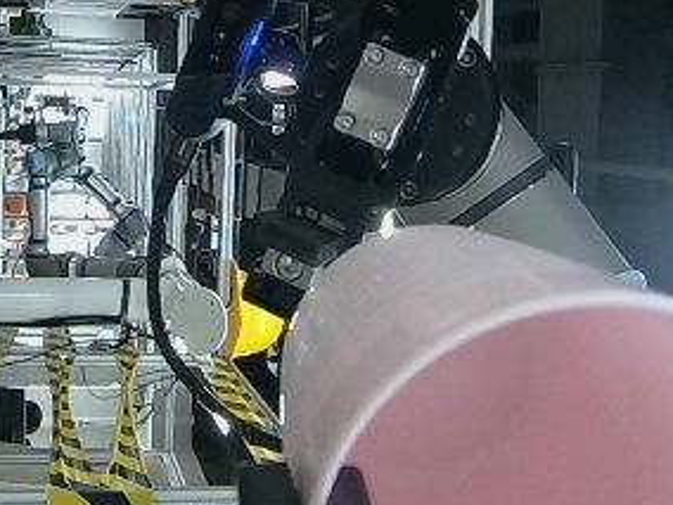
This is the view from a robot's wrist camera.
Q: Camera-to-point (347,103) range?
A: 33.9 centimetres
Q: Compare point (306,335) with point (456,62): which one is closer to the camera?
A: point (306,335)
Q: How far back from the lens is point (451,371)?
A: 22.4 centimetres
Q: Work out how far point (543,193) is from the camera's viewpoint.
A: 44.2 centimetres
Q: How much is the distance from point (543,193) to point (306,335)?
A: 26.2 centimetres
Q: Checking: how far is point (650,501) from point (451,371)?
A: 4.6 centimetres
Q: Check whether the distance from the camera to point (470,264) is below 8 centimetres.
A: nope
